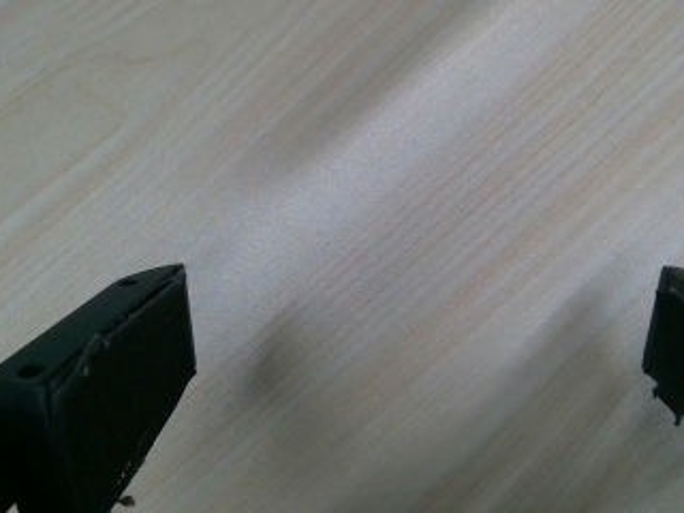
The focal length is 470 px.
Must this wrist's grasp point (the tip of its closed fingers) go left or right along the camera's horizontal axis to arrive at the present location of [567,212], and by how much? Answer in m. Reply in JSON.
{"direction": "right", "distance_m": 0.039}

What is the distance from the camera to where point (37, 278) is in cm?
13.2

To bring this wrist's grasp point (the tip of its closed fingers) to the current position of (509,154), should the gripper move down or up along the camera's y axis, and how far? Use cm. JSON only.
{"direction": "up", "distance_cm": 3.4}

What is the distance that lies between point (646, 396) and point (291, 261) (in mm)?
91

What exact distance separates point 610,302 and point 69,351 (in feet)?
0.360

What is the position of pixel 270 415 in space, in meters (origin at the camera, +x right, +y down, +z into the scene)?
(-0.017, 0.039, 0.115)

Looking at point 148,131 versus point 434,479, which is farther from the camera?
point 148,131

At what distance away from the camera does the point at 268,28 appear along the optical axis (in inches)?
5.35

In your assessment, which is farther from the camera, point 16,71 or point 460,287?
point 16,71

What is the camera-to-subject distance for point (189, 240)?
5.01 inches

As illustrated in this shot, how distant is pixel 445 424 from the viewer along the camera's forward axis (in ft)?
0.354

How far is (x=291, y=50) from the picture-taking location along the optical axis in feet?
0.438

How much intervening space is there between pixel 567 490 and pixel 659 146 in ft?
0.286

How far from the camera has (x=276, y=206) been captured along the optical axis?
12.5 cm

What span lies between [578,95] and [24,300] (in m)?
0.158

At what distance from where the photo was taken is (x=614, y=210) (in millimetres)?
111

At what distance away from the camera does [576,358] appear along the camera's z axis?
0.348ft

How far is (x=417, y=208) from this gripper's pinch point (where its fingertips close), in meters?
0.021

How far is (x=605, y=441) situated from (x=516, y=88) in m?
0.091

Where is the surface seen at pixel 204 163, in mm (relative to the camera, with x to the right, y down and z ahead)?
(-38, -26, 131)

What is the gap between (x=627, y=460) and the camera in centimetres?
10.0

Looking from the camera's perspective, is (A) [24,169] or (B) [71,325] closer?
(B) [71,325]

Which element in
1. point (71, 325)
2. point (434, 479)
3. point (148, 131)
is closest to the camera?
point (71, 325)

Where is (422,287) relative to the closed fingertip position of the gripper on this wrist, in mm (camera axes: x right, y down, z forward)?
(2, 0, 3)

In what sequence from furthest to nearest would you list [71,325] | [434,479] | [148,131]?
[148,131] → [434,479] → [71,325]

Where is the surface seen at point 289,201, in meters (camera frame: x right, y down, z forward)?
(-0.014, -0.014, 0.125)

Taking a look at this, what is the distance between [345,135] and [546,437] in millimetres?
91
